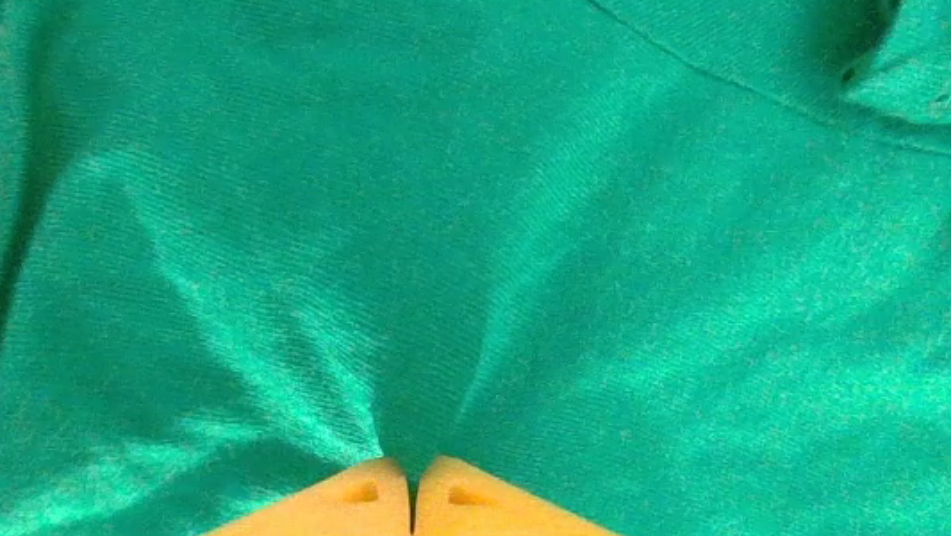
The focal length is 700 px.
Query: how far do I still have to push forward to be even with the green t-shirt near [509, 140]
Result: 43 millimetres
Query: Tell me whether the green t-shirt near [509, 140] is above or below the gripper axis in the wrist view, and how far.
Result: up by 36 millimetres
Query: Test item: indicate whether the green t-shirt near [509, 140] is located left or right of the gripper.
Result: right
